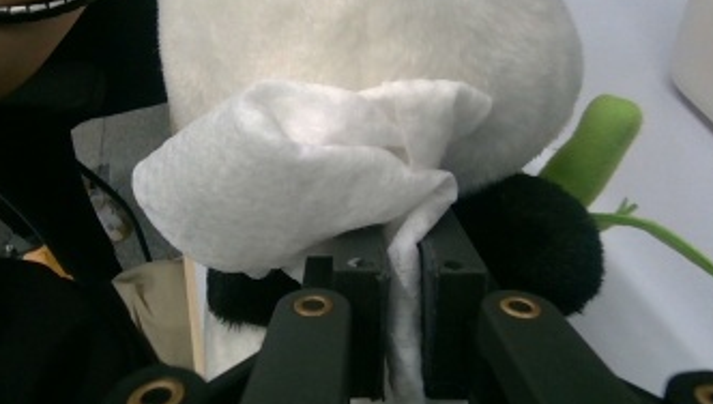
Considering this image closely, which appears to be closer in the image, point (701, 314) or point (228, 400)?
point (228, 400)

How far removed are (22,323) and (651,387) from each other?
0.39 m

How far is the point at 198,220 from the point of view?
9.1cm

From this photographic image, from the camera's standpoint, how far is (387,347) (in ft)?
0.28

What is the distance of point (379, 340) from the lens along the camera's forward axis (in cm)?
7.8

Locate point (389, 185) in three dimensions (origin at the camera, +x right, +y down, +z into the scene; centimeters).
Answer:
(0.6, -0.3, 8.8)

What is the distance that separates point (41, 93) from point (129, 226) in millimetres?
944

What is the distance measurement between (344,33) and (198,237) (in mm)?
54

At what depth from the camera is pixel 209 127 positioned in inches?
3.36

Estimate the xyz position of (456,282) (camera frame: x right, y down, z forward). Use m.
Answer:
(0.016, 0.013, 0.075)

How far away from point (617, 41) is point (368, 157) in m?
0.36

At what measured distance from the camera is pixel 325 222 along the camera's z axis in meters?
0.09

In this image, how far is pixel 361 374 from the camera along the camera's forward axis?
0.08m

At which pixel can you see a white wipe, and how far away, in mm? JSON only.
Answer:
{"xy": [306, 181], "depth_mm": 84}

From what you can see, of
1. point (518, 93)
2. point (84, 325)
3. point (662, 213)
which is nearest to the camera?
point (518, 93)

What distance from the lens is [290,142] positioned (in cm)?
8.2

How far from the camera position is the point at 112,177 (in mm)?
1447

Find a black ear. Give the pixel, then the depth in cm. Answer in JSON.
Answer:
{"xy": [531, 237], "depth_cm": 11.4}

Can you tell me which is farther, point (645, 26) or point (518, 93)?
point (645, 26)
